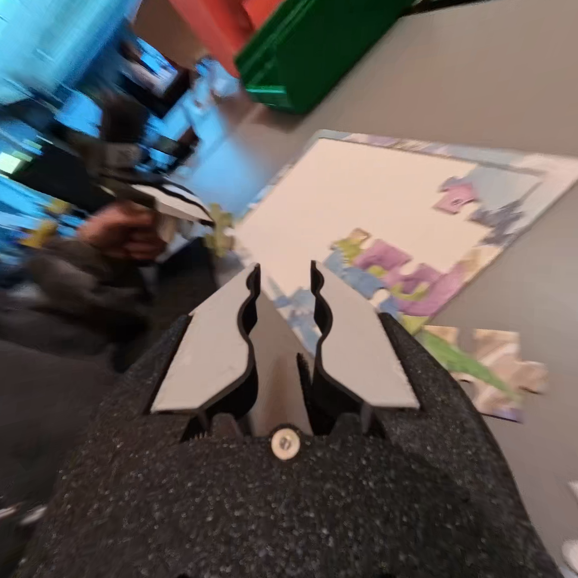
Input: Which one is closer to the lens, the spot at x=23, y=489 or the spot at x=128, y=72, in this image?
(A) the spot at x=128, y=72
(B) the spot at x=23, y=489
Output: B
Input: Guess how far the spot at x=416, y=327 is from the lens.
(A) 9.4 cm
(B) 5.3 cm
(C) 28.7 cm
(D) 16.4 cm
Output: D
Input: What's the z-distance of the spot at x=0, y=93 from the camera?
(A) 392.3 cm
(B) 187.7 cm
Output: A
